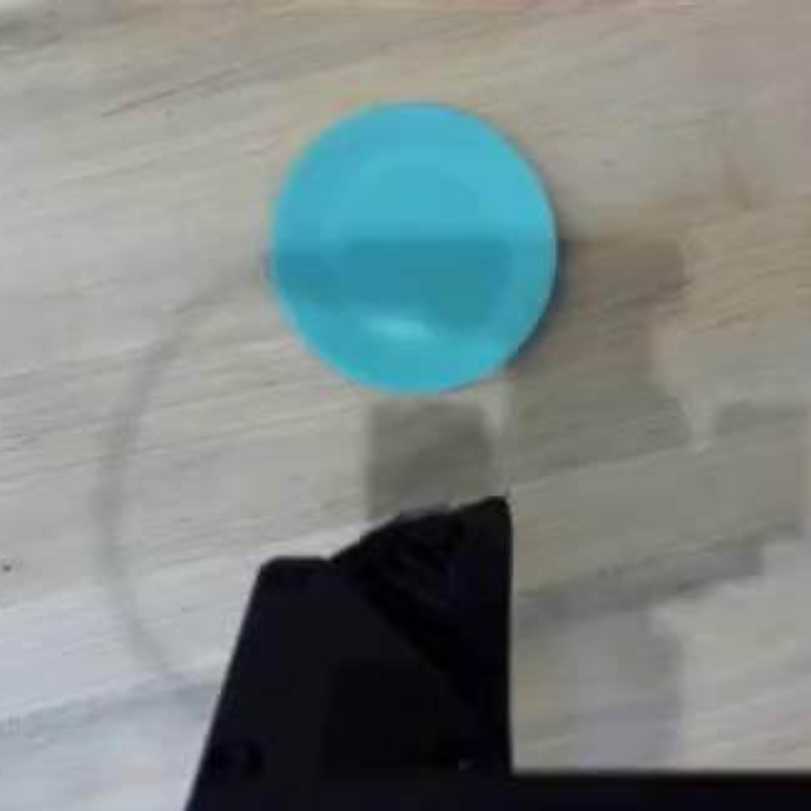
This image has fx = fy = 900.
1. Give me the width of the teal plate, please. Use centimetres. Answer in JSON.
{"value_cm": 11.6}
